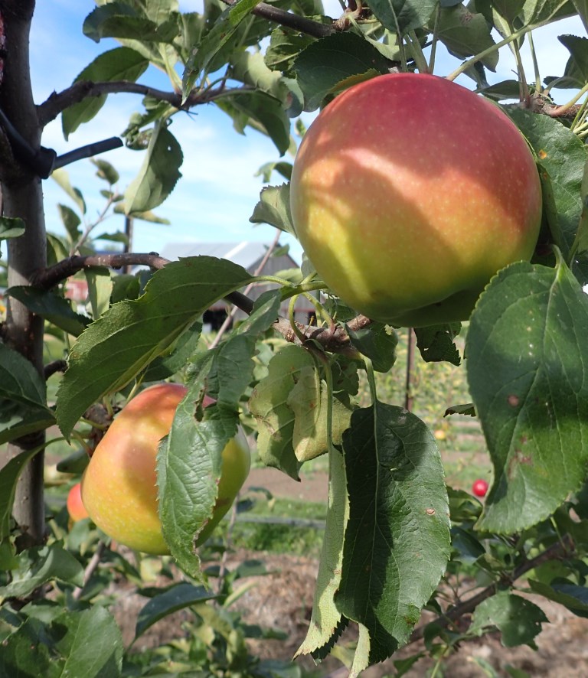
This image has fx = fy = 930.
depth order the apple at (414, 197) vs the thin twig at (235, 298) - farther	the thin twig
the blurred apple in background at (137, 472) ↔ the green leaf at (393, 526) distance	13.2 cm
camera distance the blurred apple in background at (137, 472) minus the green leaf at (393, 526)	8.1 cm
